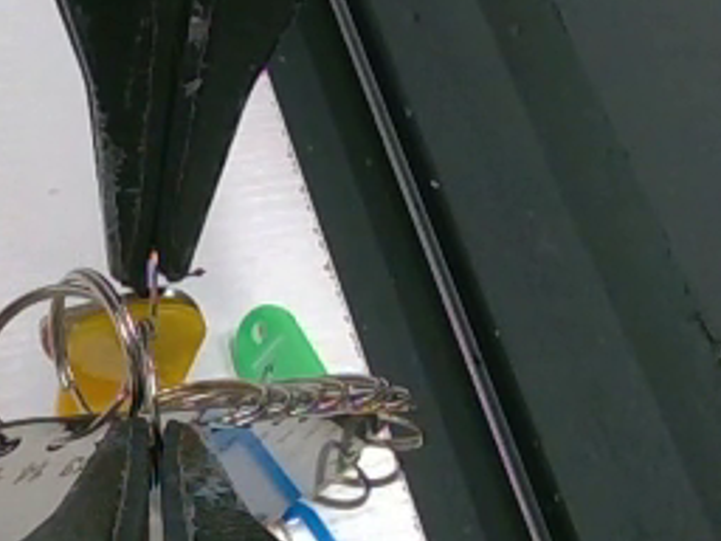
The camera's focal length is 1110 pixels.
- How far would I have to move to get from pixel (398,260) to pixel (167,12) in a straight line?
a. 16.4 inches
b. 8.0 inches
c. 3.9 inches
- b
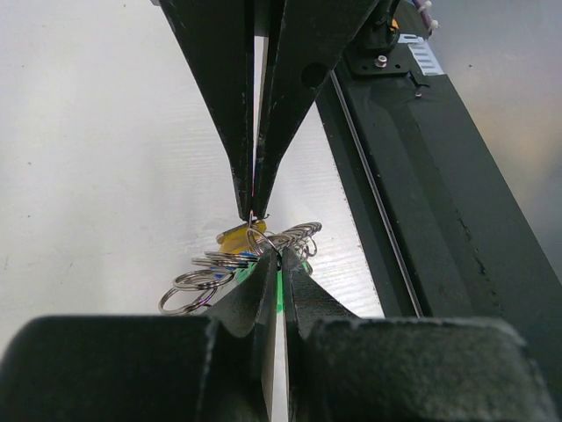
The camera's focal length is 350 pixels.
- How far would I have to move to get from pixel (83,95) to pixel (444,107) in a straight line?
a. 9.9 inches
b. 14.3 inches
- b
